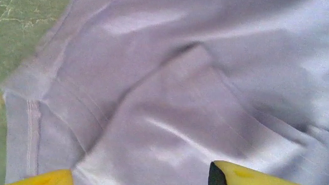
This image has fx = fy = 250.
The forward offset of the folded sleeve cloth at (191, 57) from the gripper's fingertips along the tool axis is 8.6 cm.
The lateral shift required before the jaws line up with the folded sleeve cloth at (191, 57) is 3.3 cm right.
